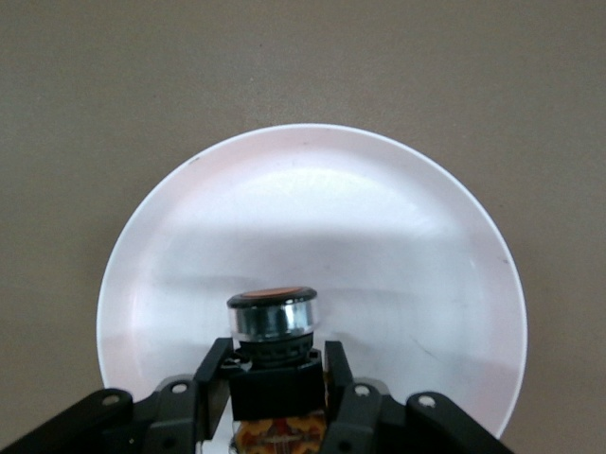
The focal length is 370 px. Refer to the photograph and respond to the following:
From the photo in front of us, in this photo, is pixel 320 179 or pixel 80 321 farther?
pixel 80 321

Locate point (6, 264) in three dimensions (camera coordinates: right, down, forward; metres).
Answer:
(-0.150, 0.018, 0.182)

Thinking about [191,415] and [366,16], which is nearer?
[191,415]

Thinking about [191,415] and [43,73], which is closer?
[191,415]

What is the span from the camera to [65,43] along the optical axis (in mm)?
171

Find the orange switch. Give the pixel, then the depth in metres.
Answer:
(271, 326), 0.133 metres

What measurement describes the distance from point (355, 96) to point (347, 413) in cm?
13.1

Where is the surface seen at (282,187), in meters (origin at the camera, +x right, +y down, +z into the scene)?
(-0.010, -0.018, 0.165)

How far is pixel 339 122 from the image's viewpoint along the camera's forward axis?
0.555 feet

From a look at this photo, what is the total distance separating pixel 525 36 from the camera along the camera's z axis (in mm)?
162

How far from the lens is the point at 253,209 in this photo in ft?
0.549

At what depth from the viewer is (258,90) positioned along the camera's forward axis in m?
0.169

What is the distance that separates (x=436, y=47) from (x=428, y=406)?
0.485ft

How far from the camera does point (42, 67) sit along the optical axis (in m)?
0.173

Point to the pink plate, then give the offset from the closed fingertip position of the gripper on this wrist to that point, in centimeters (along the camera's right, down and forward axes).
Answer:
(312, 208), offset (1.4, -6.9, 0.2)

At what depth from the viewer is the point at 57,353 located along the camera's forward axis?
0.185 meters

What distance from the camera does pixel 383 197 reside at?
16.2 centimetres

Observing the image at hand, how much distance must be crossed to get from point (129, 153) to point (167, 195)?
0.124 ft

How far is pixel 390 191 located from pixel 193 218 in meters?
0.089
